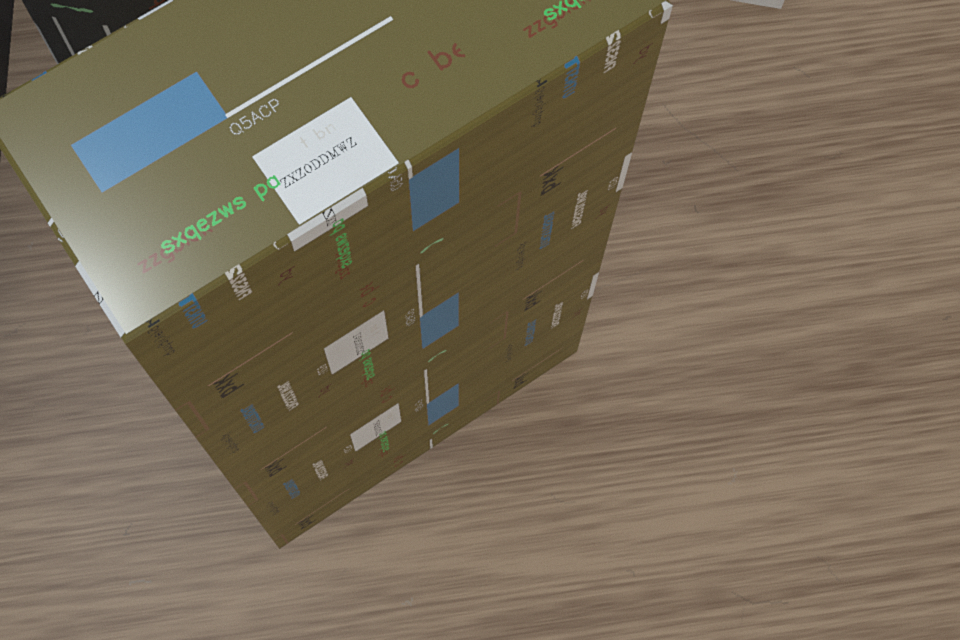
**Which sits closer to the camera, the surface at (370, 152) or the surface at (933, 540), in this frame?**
The surface at (370, 152), it seems.

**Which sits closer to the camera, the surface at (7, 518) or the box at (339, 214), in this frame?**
The box at (339, 214), it seems.

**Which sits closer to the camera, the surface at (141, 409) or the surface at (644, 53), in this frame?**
The surface at (644, 53), it seems.

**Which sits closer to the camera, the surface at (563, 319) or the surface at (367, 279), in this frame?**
The surface at (367, 279), it seems.

